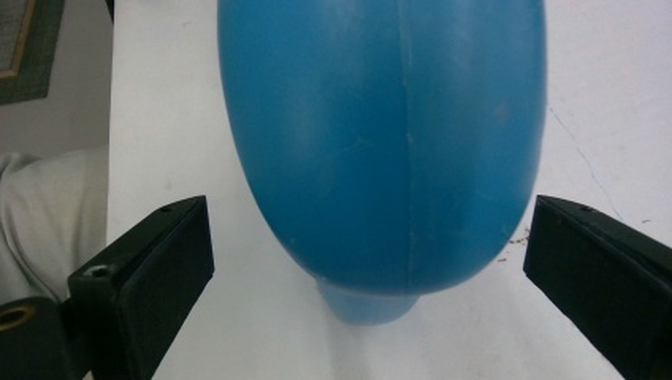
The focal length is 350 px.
Q: Depth comparison between the spot at x=569, y=168 and the blue bottle seen at x=384, y=143: which is farther? Answer in a sentence.
A: The spot at x=569, y=168 lies farther out.
Q: the depth at the spot at x=116, y=19? Answer in a sentence.
A: That's 0.287 m.
Q: The spot at x=596, y=151 — depth? Tell me briefly.
A: Roughly 0.217 m from the viewpoint.
Q: The spot at x=620, y=281 or the spot at x=406, y=29: which one is nearer the camera? Tell me briefly.
A: the spot at x=406, y=29
Q: Work out how far the spot at x=469, y=314 is from the camera's viewpoint. Answer in a sentence.
A: The spot at x=469, y=314 sits about 0.183 m away.
Q: Determine the distance from the spot at x=406, y=29 to the blue bottle seen at x=384, y=143. Tell me briefly.
A: Estimated: 0.013 m.
